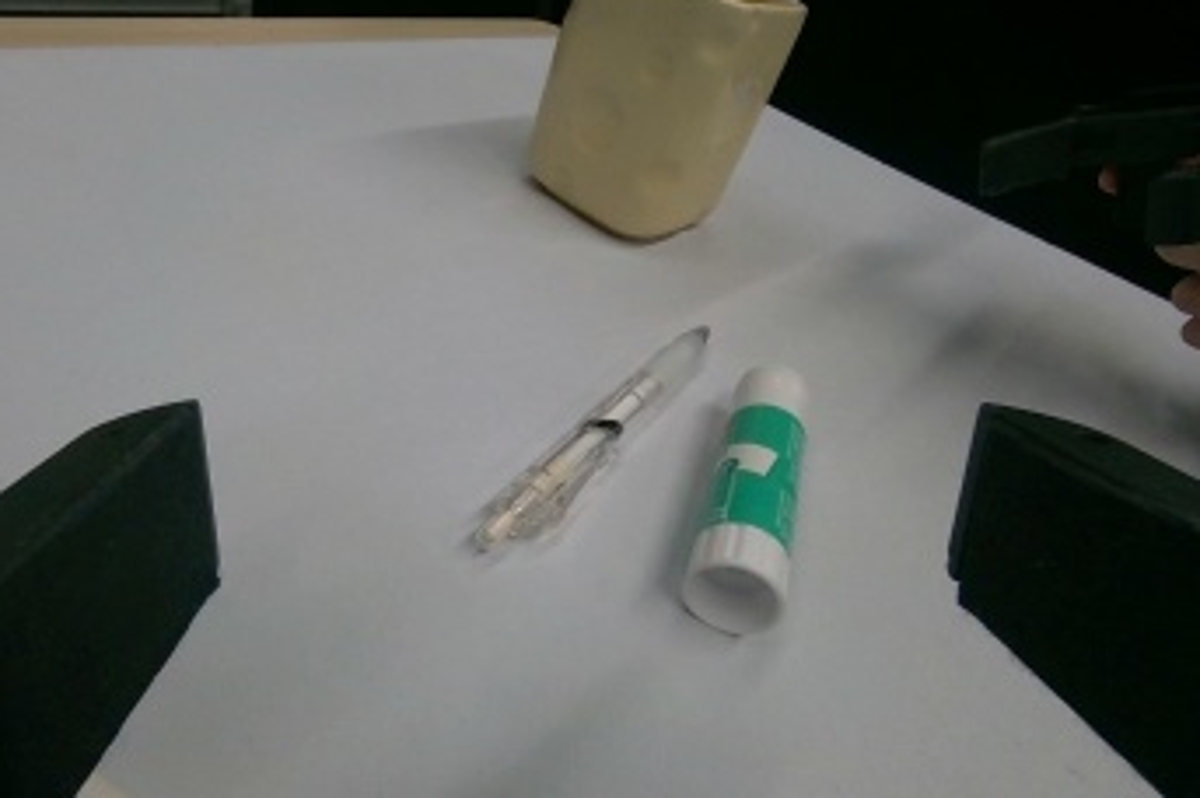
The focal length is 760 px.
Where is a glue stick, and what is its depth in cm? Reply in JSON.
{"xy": [732, 593], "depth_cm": 19.0}
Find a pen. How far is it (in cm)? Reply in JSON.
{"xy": [523, 512], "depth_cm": 20.3}
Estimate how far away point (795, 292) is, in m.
0.368
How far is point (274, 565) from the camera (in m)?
0.180
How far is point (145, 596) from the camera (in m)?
0.074
